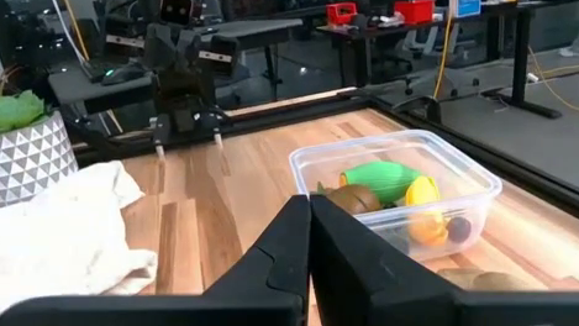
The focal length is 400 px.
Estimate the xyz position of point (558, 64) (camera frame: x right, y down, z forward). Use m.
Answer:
(2.593, -0.950, 3.886)

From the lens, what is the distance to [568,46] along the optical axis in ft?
13.62

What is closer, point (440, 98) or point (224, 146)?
point (224, 146)

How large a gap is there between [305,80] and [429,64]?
1.23 m

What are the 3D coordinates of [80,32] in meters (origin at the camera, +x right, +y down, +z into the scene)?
(-1.702, -1.062, 3.137)

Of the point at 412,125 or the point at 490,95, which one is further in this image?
the point at 490,95

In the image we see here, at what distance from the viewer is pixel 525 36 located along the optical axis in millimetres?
2902

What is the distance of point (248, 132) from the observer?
761 millimetres

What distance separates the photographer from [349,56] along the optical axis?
9.519 feet

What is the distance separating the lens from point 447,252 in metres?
0.37

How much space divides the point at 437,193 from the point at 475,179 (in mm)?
49

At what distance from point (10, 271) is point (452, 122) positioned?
3119mm

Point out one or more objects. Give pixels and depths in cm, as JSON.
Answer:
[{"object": "small dark berry", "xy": [462, 227], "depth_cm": 35.8}]

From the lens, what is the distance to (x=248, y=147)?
692mm

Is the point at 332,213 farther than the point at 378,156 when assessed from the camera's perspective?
No

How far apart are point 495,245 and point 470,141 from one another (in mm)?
210

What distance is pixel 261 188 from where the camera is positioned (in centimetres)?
54.2

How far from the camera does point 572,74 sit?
11.875 ft
